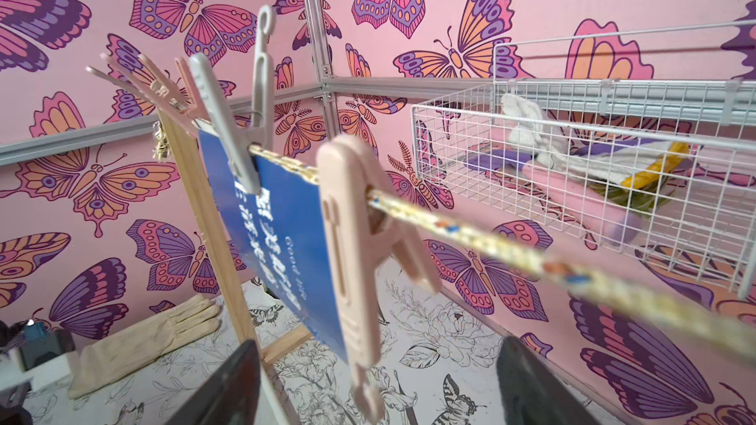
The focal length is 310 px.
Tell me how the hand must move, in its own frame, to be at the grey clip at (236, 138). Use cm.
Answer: left: 6.1; up: 4.4; forward: 6.3
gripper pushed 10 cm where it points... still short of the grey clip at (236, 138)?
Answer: no
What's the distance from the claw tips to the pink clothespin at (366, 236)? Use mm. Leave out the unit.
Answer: 44
